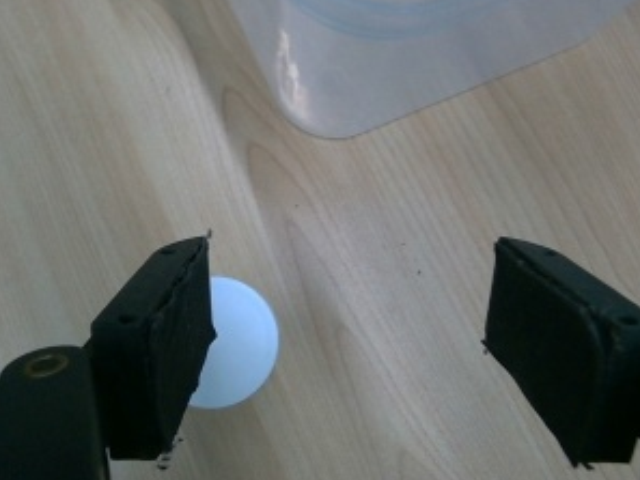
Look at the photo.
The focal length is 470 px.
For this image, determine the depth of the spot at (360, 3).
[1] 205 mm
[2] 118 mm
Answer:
[2] 118 mm
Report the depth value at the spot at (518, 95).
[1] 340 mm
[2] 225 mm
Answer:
[2] 225 mm
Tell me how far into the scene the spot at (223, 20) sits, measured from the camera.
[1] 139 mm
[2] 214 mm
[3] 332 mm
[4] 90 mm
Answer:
[2] 214 mm
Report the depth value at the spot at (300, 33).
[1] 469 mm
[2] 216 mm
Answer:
[2] 216 mm
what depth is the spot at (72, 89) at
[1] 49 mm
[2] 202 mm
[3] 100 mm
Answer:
[2] 202 mm
